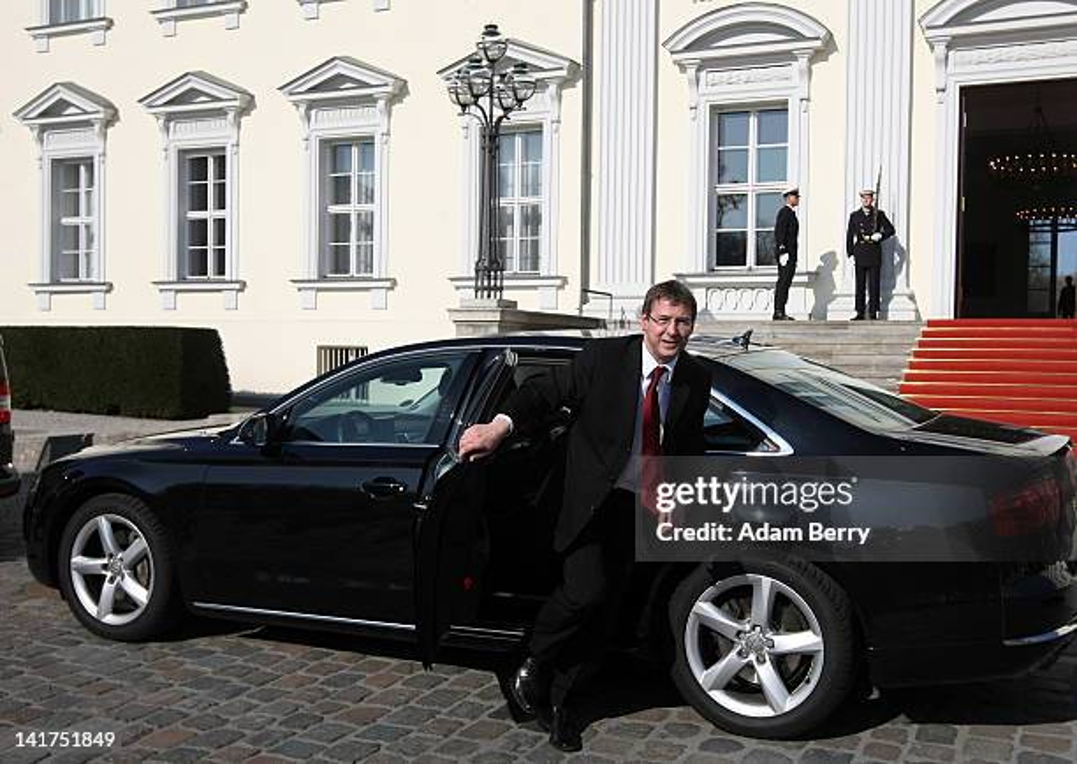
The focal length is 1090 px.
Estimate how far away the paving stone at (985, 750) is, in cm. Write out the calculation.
Edges: (956, 753), (1014, 753)
Physical span ≈ 20.8 cm
Apparent span = 1014 − 956 = 58 px
Distance = focal length × physical span ÷ apparent span = 1090 × 20.8 ÷ 58 = 390.9 cm
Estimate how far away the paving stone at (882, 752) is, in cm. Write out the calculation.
Edges: (862, 752), (901, 752)
Physical span ≈ 14.2 cm
Apparent span = 901 − 862 = 39 px
Distance = focal length × physical span ÷ apparent span = 1090 × 14.2 ÷ 39 = 396.9 cm
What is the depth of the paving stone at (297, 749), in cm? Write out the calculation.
Edges: (267, 753), (326, 753)
Physical span ≈ 21.4 cm
Apparent span = 326 − 267 = 59 px
Distance = focal length × physical span ÷ apparent span = 1090 × 21.4 ÷ 59 = 395.4 cm
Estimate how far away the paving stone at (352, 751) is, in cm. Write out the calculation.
Edges: (325, 752), (379, 752)
Physical span ≈ 19.5 cm
Apparent span = 379 − 325 = 54 px
Distance = focal length × physical span ÷ apparent span = 1090 × 19.5 ÷ 54 = 393.6 cm
